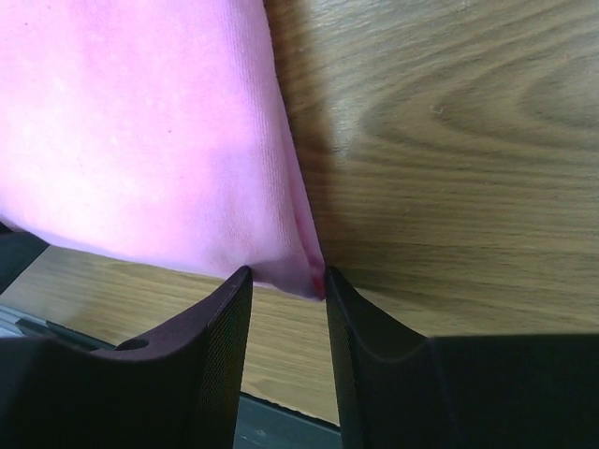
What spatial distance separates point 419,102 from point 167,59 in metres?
0.08

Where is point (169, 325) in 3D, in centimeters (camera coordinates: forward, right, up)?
(8.9, -3.2, -2.4)

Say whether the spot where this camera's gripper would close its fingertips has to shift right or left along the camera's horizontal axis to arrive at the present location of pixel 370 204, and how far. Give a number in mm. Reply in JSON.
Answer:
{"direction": "right", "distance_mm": 29}

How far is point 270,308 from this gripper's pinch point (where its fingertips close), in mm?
44

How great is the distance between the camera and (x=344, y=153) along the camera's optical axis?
0.383 feet

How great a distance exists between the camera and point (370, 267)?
0.14 meters

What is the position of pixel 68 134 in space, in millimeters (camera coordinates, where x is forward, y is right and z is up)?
(162, -104, 41)

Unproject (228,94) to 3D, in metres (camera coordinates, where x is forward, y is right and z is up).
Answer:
(0.110, -0.022, 0.040)

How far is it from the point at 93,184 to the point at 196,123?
0.08 m

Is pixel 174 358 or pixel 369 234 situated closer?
pixel 174 358

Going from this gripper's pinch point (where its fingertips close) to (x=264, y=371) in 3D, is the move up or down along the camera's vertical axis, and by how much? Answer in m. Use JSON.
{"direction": "down", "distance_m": 0.072}

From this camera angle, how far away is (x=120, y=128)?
0.14 metres

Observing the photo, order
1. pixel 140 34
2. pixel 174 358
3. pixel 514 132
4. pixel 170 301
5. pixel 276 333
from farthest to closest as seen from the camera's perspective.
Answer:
pixel 170 301 → pixel 276 333 → pixel 140 34 → pixel 514 132 → pixel 174 358

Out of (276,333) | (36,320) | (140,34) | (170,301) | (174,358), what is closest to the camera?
(174,358)

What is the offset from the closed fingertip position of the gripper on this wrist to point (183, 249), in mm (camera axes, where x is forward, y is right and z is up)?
(7, -44, 10)

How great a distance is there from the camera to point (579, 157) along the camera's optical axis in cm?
8.7

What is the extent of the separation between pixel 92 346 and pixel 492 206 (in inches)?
16.23

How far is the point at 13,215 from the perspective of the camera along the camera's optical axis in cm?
21.9

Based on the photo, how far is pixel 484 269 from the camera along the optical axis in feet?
0.38

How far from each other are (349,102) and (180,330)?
77 mm

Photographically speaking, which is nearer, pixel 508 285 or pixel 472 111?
pixel 472 111

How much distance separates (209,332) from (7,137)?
0.594 ft

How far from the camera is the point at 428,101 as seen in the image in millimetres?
96

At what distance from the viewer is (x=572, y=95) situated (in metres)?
0.08

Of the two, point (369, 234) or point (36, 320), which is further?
point (36, 320)

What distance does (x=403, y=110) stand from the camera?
3.96 inches

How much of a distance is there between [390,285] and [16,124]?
193mm
